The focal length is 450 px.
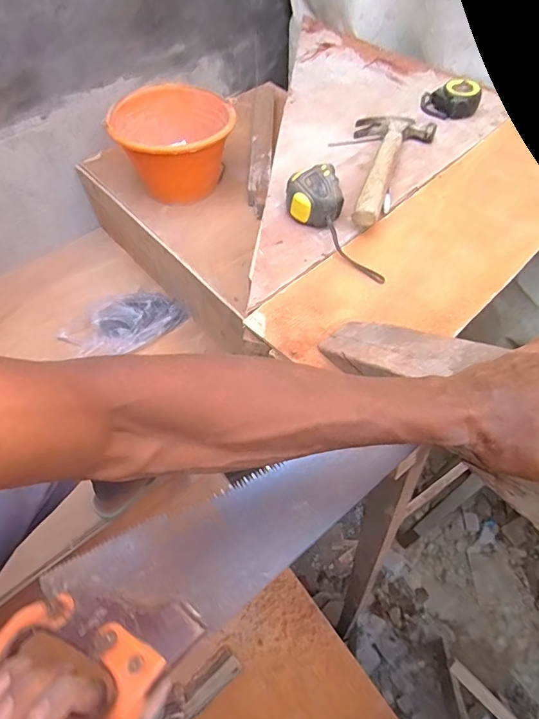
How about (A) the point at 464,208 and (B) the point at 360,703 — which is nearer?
(A) the point at 464,208

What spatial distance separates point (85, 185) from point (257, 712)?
1318mm

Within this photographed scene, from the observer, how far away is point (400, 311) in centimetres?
55.6

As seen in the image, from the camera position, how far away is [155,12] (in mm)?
951

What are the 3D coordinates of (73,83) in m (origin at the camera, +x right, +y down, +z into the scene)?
(-0.406, -0.573, 0.934)

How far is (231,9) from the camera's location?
1046 millimetres

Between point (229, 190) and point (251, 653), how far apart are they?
1.110 metres

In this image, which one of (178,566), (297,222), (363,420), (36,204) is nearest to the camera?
(363,420)

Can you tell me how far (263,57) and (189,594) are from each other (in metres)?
1.259

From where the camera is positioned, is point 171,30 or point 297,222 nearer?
point 297,222

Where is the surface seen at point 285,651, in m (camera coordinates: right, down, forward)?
(0.041, 0.738, 1.139)

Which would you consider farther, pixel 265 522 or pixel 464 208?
pixel 464 208

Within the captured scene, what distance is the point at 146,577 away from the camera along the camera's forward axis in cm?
38.3

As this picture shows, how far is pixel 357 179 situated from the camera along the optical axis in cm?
70.2

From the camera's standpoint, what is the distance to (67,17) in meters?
0.850

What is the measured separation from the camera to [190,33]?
102.5 cm

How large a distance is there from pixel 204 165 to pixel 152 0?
38.8 centimetres

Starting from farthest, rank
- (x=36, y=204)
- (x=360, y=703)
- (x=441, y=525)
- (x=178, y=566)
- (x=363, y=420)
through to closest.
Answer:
(x=441, y=525) → (x=360, y=703) → (x=36, y=204) → (x=178, y=566) → (x=363, y=420)

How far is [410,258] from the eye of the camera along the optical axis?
0.610 metres

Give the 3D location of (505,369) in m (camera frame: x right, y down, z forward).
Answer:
(0.176, 0.007, 0.335)

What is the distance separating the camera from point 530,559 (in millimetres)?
2293

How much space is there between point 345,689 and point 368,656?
103.0 centimetres

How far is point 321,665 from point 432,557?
131.8 cm
